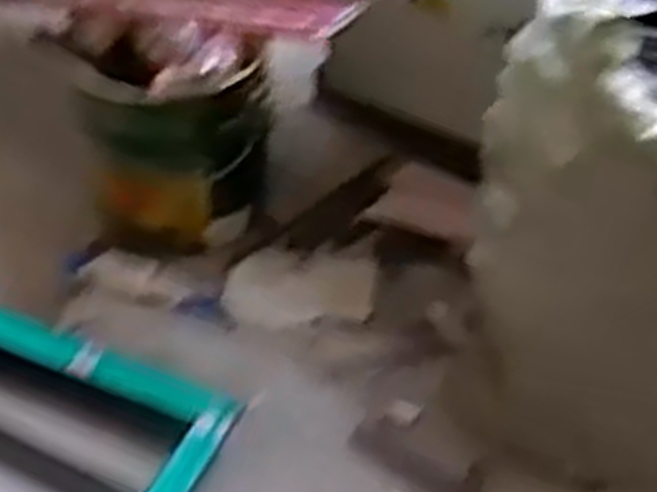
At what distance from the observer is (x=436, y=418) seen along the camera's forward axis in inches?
65.00

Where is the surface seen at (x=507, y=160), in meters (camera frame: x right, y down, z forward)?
(0.214, -0.102, 1.395)

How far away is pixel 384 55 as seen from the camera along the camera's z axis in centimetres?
198.5

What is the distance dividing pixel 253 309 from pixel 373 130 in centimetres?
49.8

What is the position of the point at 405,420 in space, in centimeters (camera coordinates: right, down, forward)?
(10.9, 24.4, 166.5)

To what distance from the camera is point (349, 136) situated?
7.057 ft

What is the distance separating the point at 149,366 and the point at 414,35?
2.239 feet

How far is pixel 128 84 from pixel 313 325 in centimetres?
45.6

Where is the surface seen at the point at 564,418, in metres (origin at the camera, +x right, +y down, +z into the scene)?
(0.319, 0.233, 1.577)

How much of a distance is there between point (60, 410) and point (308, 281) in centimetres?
40.9

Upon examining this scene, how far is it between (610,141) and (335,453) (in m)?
0.66

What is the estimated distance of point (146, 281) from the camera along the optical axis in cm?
183.3

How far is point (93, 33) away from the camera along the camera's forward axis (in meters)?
1.76

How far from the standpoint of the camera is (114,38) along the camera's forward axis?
5.825 feet

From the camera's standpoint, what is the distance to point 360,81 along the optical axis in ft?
6.84

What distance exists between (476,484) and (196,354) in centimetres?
44.4

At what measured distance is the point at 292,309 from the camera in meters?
1.82

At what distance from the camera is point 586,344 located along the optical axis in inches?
61.15
